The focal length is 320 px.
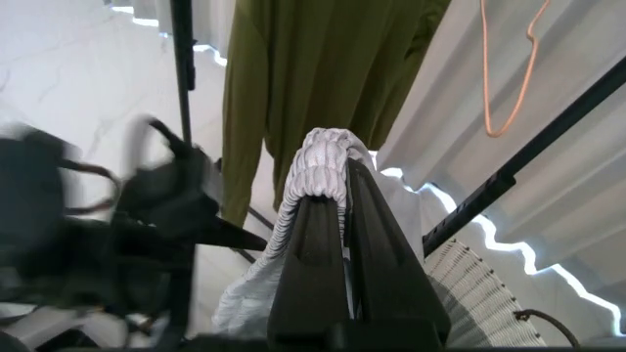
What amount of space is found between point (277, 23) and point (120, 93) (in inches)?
48.98

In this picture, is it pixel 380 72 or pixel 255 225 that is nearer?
pixel 380 72

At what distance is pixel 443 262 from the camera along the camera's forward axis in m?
0.80

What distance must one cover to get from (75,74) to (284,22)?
1.39m

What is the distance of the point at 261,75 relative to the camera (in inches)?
17.11

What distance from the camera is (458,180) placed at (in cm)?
134.8

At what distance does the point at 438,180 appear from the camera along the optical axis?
141.2 centimetres

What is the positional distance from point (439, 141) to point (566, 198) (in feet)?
1.63

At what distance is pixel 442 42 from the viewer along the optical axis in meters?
1.02

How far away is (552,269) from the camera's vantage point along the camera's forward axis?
1.34 meters

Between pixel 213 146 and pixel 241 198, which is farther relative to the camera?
pixel 213 146

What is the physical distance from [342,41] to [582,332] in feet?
5.02

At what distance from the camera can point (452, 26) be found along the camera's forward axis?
97.3cm

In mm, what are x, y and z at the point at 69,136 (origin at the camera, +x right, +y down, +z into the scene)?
(-902, -142, 1174)

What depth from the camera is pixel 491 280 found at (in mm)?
715

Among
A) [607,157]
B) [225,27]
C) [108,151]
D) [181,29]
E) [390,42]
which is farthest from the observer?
[225,27]

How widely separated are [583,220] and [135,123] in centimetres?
177.3

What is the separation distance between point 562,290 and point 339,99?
1428 mm

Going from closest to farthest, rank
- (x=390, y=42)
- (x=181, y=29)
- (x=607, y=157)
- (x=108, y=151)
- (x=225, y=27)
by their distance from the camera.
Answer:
(x=390, y=42), (x=181, y=29), (x=607, y=157), (x=108, y=151), (x=225, y=27)

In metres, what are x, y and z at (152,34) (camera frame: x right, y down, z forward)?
(-0.823, -0.730, 1.637)

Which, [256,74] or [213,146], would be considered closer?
[256,74]

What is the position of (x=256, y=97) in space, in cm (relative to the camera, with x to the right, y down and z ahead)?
(-7.6, -11.1, 45.5)

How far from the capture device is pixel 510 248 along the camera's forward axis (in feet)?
4.51
